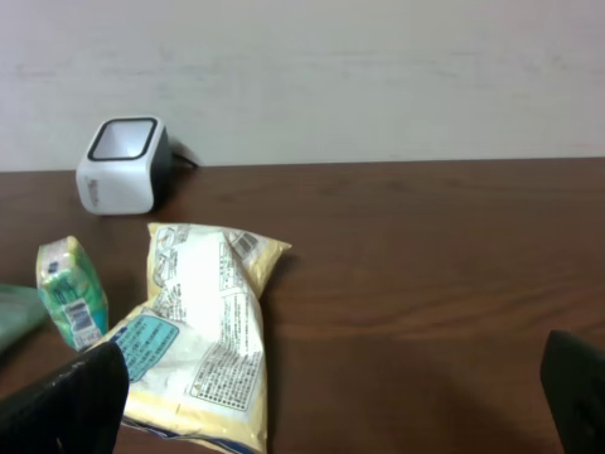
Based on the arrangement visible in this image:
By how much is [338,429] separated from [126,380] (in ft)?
0.614

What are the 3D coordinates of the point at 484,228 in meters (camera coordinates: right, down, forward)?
(0.198, 0.002, 0.432)

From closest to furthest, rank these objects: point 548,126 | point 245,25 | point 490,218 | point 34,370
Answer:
point 34,370
point 490,218
point 245,25
point 548,126

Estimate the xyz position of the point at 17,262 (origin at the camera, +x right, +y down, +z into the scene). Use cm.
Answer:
(-29.2, 3.7, 43.4)

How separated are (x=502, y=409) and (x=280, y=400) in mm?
143

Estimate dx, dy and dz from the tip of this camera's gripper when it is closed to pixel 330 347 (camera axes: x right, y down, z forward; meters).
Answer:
(0.017, 0.056, 0.213)

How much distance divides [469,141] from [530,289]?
0.985 ft

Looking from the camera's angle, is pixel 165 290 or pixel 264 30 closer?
pixel 165 290

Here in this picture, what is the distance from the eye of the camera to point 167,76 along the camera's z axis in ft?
1.840

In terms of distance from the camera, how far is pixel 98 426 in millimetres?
87

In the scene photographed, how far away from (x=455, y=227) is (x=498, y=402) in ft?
0.713

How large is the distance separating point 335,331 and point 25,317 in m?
0.236

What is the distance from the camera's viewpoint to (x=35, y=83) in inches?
22.74

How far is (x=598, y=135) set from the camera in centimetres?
56.6

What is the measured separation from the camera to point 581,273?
0.360m

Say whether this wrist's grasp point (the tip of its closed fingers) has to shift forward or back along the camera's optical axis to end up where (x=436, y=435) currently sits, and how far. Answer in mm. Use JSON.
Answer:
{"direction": "forward", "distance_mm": 148}

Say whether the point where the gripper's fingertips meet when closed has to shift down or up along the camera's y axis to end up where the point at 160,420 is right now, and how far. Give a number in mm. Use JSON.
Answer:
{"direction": "down", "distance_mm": 69}

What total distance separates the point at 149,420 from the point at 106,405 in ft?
0.504

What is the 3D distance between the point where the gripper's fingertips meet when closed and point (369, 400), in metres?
0.194

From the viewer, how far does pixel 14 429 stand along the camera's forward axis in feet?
0.216

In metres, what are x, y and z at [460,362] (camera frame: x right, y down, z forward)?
(0.114, 0.097, 0.286)

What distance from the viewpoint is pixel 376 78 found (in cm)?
54.5

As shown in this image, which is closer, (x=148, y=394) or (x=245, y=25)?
(x=148, y=394)

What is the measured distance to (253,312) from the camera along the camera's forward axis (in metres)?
0.286

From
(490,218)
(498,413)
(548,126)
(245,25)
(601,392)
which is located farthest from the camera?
(548,126)

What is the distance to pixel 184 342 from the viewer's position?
0.894 ft

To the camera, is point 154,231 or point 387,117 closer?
point 154,231
